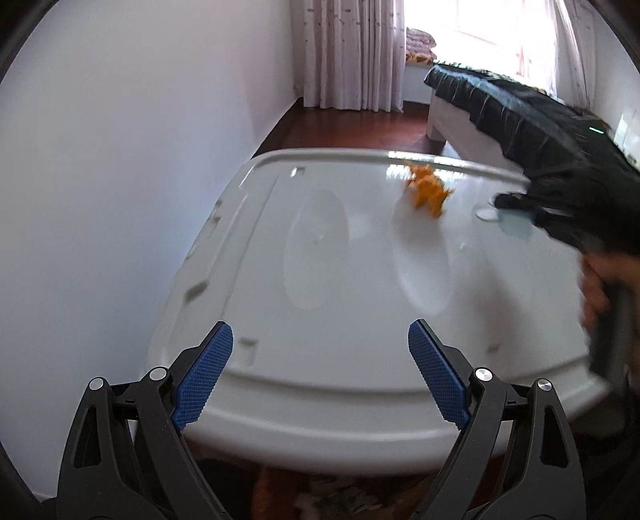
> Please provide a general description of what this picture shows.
A gripper with blue-padded fingers faces a glossy white surface holding a small orange object, while a hand holds a black device at the right and a curtained window stands in the background.
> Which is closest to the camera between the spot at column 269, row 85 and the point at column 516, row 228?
point at column 516, row 228
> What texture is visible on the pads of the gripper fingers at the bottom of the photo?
A fine, ridged texture
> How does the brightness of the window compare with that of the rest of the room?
Much brighter, appearing overexposed
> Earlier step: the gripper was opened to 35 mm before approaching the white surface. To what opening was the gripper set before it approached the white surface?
The gripper was set to an opening of 35 mm.
